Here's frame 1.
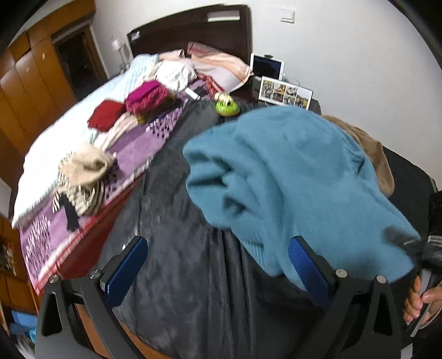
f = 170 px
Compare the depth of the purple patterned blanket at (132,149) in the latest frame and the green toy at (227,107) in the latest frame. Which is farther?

Of the purple patterned blanket at (132,149) in the latest frame and the green toy at (227,107) in the latest frame, the more remote from the camera is the purple patterned blanket.

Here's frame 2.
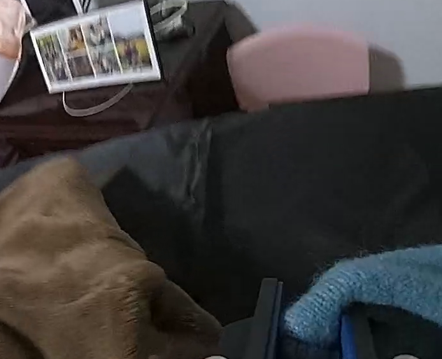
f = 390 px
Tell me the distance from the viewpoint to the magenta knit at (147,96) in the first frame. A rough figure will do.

The camera's distance to the magenta knit at (147,96) in the first frame comes out to 0.83 metres.

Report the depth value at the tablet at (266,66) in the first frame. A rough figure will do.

The camera depth at the tablet at (266,66) in the first frame is 0.78 metres.

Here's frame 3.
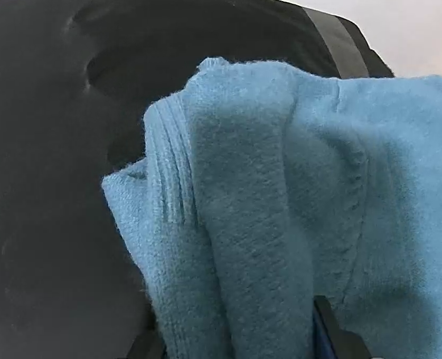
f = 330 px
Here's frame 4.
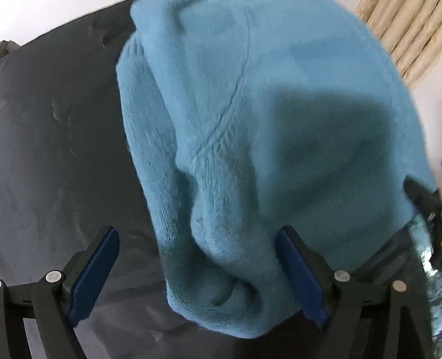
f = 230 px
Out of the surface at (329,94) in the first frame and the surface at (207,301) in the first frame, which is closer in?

Between the surface at (329,94) in the first frame and the surface at (207,301) in the first frame, the one that comes first in depth is the surface at (207,301) in the first frame.

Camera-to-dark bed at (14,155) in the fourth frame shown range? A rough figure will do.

From where the picture was taken, the dark bed at (14,155) in the fourth frame shown is about 0.14 metres away.

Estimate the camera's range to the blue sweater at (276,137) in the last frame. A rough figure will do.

The blue sweater at (276,137) in the last frame sits 0.12 metres from the camera.

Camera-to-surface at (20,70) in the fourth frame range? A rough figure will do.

The surface at (20,70) in the fourth frame appears at a camera distance of 0.16 metres.

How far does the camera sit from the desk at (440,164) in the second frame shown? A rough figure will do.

The estimated depth of the desk at (440,164) in the second frame shown from the camera is 0.21 metres.

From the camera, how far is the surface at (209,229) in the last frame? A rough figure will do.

The camera depth at the surface at (209,229) in the last frame is 0.09 metres.

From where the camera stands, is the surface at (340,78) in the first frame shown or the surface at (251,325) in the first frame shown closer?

In the depth comparison of the surface at (340,78) in the first frame shown and the surface at (251,325) in the first frame shown, the closer one is the surface at (251,325) in the first frame shown.

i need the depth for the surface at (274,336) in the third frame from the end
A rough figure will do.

The surface at (274,336) in the third frame from the end has a depth from the camera of 0.09 metres.

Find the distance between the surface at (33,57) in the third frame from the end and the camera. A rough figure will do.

The camera's distance to the surface at (33,57) in the third frame from the end comes out to 0.84 metres.

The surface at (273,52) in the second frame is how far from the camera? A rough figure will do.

The camera's distance to the surface at (273,52) in the second frame comes out to 0.82 metres.

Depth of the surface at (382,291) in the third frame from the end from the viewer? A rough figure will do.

The distance from the camera to the surface at (382,291) in the third frame from the end is 0.09 metres.

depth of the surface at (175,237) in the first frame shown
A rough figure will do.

The distance between the lens and the surface at (175,237) in the first frame shown is 0.31 metres.

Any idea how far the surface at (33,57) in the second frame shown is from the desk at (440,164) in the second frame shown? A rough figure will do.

From the surface at (33,57) in the second frame shown to the desk at (440,164) in the second frame shown it is 0.92 metres.

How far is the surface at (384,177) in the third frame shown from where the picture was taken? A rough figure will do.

Looking through the camera, the surface at (384,177) in the third frame shown is about 0.15 metres away.

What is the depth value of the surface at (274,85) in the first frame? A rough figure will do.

The camera sees the surface at (274,85) in the first frame at a depth of 0.77 metres.

